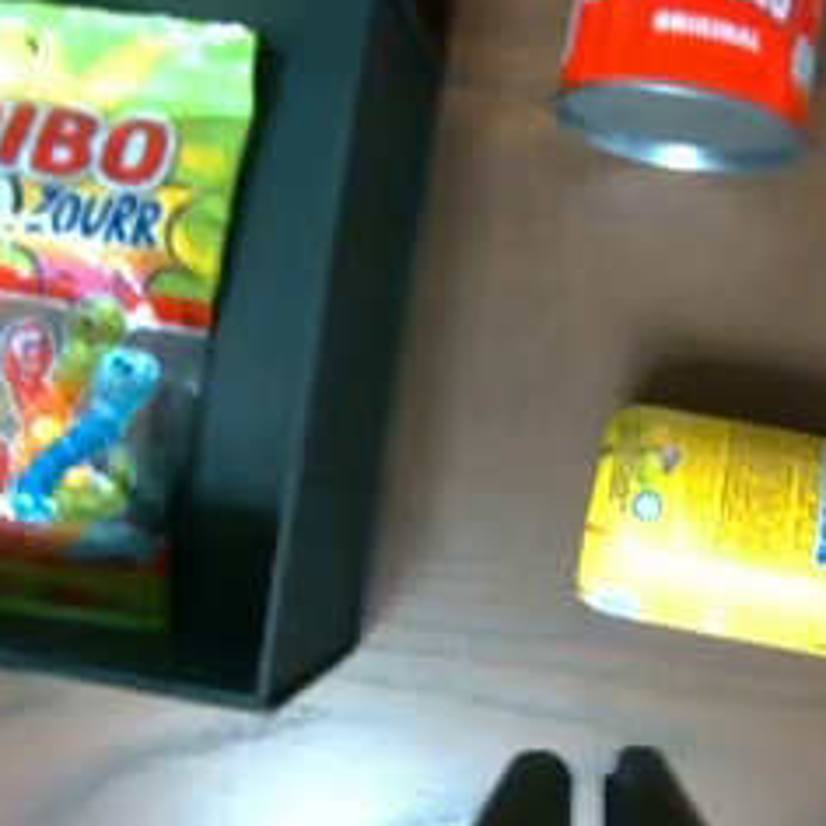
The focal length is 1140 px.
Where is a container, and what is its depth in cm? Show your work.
Location: (768, 533)
Endpoints: (754, 641), (792, 434)
Size in the image = √((792 − 754)² + (641 − 434)²) = 210 px
True size ≈ 5.3 cm
Distance = focal length × true size ÷ size in the image = 1140 × 5.3 ÷ 210 = 28.8 cm
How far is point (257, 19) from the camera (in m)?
0.315
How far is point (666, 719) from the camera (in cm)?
33.6
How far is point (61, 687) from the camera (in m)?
0.346
